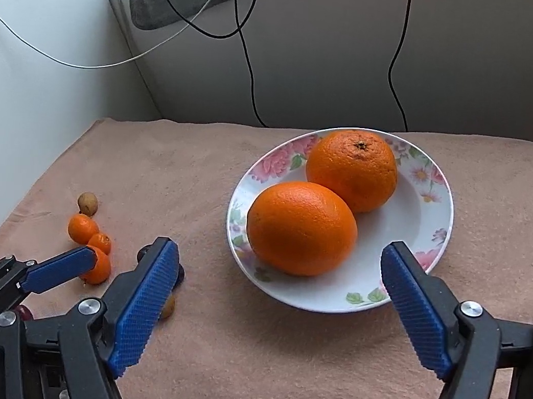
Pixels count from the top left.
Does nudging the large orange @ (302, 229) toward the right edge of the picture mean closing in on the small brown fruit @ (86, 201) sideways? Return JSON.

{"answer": "no"}

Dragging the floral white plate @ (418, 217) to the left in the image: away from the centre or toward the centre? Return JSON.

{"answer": "toward the centre"}

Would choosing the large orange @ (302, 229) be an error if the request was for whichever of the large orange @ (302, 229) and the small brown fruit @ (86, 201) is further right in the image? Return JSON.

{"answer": "no"}

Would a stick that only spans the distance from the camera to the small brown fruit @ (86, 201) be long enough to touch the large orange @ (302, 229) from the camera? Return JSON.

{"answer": "yes"}

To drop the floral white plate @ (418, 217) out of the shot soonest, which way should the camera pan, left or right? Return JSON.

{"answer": "left"}

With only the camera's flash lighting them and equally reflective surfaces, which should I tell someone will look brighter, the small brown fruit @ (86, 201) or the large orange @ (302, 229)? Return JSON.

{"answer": "the large orange"}

